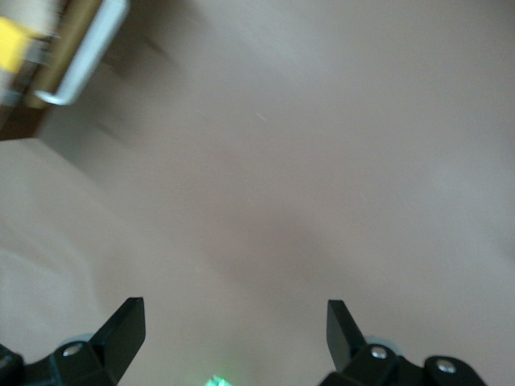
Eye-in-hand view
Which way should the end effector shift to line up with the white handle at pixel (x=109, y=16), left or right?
Left.
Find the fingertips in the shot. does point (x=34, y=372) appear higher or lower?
Lower.
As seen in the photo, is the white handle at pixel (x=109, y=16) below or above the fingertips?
Above.
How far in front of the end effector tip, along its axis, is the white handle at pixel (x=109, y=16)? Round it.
24 cm.
